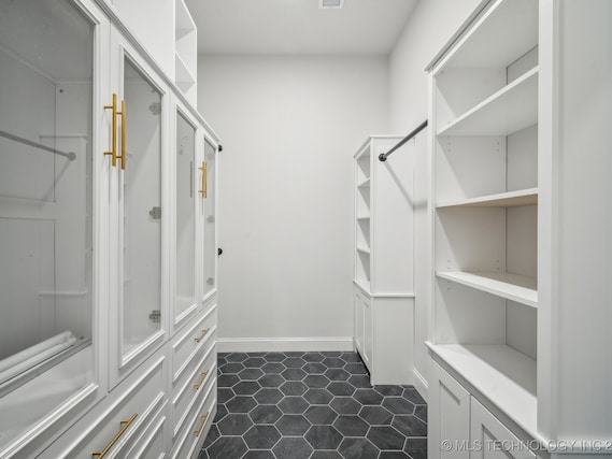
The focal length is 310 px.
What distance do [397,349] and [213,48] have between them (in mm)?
3163

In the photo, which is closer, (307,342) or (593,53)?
(593,53)

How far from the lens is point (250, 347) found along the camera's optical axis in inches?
122

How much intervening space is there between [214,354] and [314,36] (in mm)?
2768

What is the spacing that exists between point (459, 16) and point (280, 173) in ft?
6.04

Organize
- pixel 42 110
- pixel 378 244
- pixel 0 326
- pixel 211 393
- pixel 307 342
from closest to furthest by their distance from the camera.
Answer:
pixel 0 326, pixel 42 110, pixel 211 393, pixel 378 244, pixel 307 342

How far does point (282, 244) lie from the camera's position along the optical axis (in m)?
3.13

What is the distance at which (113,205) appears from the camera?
868 millimetres

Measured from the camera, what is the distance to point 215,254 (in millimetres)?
2053

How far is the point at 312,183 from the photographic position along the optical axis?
10.3 ft

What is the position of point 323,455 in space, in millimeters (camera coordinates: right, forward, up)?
(91, 1705, -1227)

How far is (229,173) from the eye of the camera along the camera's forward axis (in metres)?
3.10

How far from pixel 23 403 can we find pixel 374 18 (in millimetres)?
3130

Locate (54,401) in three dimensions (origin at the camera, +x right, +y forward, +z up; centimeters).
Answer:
(-59, 71, -40)

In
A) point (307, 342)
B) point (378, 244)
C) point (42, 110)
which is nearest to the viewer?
point (42, 110)

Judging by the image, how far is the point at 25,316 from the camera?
0.84 metres

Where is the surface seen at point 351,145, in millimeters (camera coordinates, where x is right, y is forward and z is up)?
(448, 3160, 844)

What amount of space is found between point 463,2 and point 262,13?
1.49 meters

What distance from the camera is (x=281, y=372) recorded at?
104 inches

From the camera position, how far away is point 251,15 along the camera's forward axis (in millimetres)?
2536

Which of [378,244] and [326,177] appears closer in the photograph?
[378,244]

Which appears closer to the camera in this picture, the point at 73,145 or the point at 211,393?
the point at 73,145

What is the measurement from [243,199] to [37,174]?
2.26 metres
